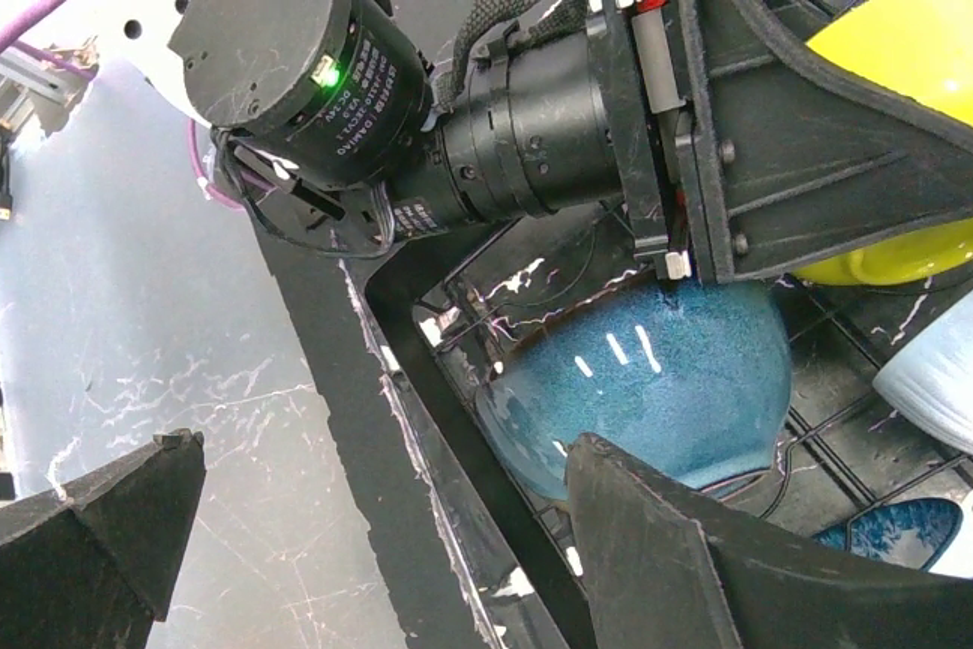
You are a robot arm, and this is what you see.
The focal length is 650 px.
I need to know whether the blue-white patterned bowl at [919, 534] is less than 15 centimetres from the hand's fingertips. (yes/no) No
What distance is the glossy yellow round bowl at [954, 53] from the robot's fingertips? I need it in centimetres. 19
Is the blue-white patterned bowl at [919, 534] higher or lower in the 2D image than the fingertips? Lower
